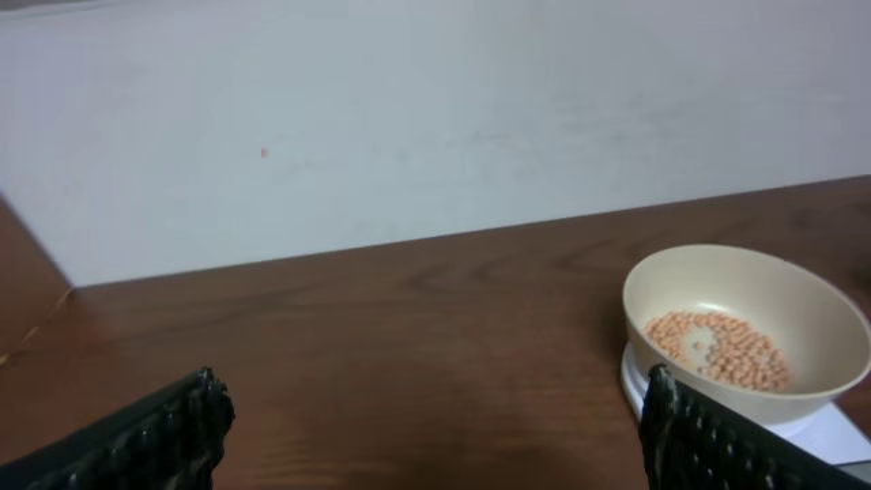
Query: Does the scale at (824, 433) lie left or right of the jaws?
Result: right
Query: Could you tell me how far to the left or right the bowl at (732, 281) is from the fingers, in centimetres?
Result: 27.4 centimetres to the right
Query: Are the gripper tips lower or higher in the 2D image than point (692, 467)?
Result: higher
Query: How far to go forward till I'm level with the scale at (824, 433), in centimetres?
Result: 17.1 centimetres
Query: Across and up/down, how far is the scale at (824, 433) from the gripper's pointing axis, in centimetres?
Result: 29.9 centimetres to the right, then 20.8 centimetres down
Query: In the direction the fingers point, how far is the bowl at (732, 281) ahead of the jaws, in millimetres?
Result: 281 millimetres
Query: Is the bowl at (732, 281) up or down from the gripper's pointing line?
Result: down
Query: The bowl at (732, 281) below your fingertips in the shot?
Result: no
